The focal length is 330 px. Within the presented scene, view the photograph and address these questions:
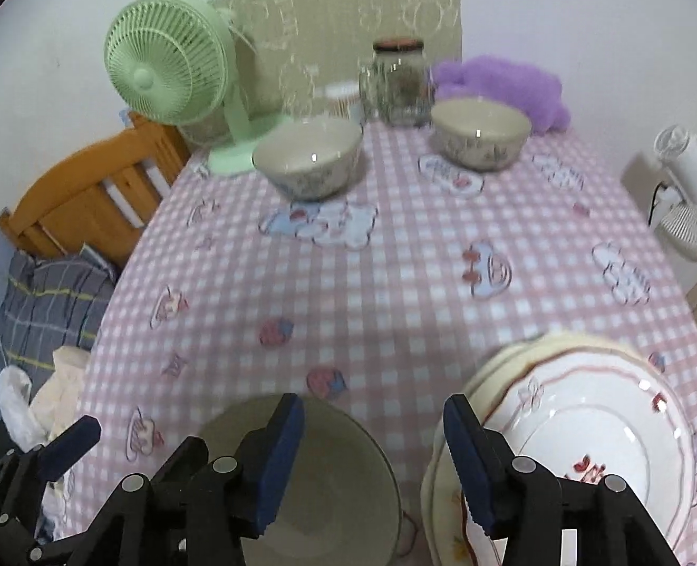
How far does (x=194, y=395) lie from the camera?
0.255m

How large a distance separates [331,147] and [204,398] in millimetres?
310

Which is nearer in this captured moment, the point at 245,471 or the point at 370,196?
the point at 245,471

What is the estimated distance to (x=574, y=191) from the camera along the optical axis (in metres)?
0.330

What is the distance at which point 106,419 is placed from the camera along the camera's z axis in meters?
0.253

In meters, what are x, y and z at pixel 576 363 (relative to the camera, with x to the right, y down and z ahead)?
(0.145, 0.048, 0.165)

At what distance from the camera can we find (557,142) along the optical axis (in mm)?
403

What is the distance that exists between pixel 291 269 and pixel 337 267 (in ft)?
0.151

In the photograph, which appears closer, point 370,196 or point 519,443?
point 519,443

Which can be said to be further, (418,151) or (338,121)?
(418,151)

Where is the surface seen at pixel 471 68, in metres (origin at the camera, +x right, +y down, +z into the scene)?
(0.184, -0.349, 0.409)

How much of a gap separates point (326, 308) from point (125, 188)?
703 millimetres

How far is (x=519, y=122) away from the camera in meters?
0.330

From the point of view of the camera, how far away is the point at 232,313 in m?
0.301

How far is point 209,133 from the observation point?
0.582m

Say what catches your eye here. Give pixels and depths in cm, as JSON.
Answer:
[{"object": "bowl", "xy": [323, 512], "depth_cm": 13.7}, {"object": "desk", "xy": [402, 285], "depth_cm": 28.5}]

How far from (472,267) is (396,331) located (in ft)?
0.314

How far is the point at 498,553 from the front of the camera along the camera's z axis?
11.3cm
